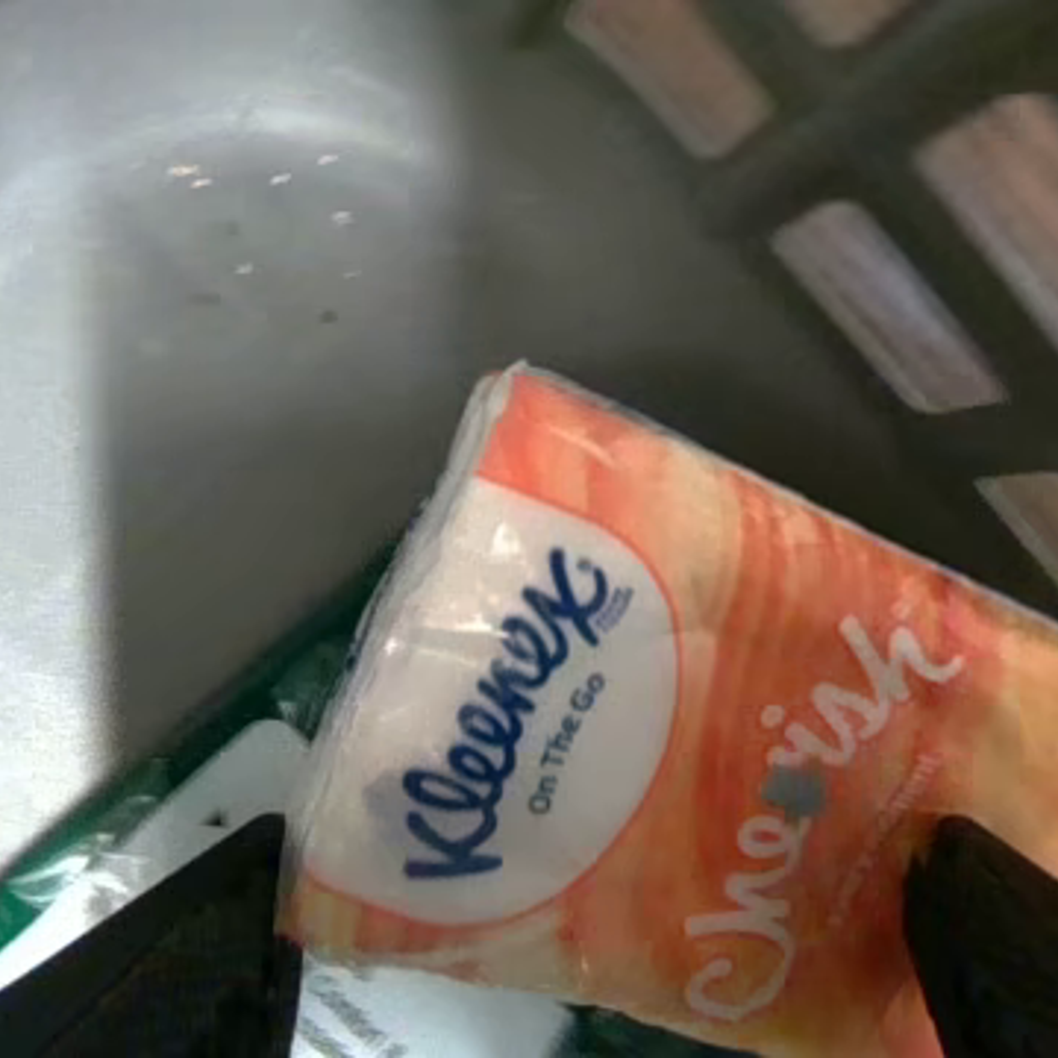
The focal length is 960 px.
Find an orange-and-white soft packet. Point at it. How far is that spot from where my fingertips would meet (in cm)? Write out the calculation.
Where the fingertips would meet: at (595, 869), depth ≈ 9.5 cm
Orange-and-white soft packet: at (686, 692), depth ≈ 8.7 cm
Ahead = object depth - fingertip depth = 8.7 - 9.5 = -0.8 cm
Right of the fingertips ≈ 0.8 cm
Down from the fingertips ≈ -1.9 cm
Straight-line distance = sqrt(ahead^2 + right^2 + down^2) = sqrt((-0.8)^2 + 0.8^2 + (-1.9)^2) = 2.2 cm
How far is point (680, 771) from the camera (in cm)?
8.7
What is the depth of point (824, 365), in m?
0.109
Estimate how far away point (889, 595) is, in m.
0.091
